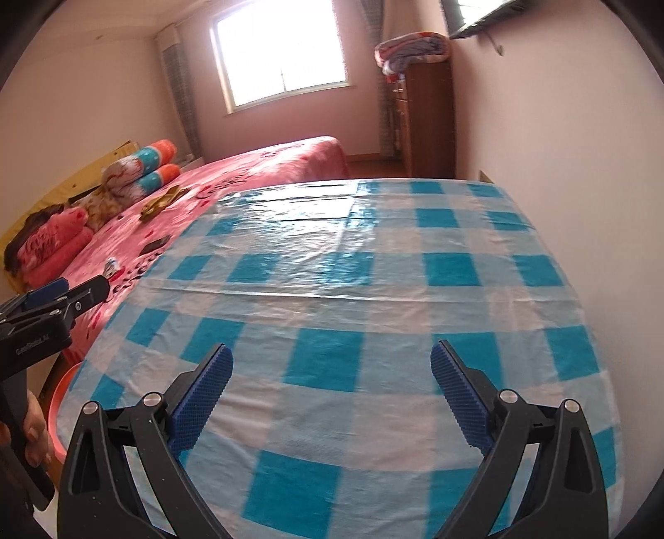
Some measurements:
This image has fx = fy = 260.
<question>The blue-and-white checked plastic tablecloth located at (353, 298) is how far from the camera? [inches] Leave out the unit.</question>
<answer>9.5</answer>
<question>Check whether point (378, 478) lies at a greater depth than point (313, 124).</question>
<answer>No.</answer>
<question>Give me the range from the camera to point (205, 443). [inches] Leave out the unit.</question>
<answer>5.7</answer>
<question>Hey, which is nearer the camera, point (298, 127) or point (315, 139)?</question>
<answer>point (315, 139)</answer>
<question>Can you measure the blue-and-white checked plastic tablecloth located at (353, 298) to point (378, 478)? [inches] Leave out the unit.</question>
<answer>6.3</answer>
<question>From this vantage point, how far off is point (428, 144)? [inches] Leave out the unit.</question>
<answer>55.1</answer>
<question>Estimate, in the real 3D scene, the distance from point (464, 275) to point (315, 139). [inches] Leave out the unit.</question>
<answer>63.9</answer>
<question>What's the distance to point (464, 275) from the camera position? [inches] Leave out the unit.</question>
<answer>9.5</answer>
